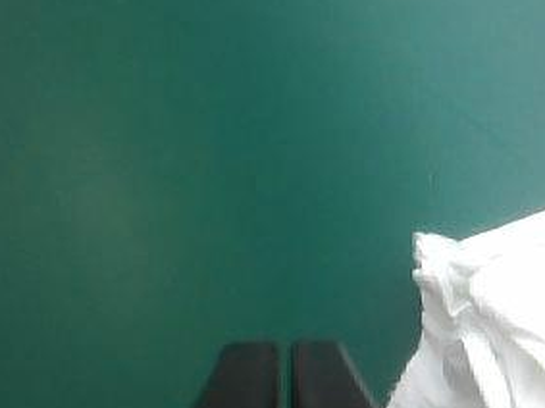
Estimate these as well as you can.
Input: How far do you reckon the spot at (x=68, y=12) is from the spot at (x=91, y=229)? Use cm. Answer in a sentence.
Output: A string stretched from the spot at (x=68, y=12) to the spot at (x=91, y=229) would measure 14.4 centimeters.
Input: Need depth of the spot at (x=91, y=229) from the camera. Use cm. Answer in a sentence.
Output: The spot at (x=91, y=229) sits 51.6 centimeters from the camera.
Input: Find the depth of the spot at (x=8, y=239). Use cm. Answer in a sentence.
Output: The depth of the spot at (x=8, y=239) is 53.0 centimeters.
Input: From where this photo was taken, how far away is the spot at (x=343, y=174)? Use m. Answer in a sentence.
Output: From the viewpoint of this photo, the spot at (x=343, y=174) is 0.479 meters away.
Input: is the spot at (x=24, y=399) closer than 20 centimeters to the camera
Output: No.
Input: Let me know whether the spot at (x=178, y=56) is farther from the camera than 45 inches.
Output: No.
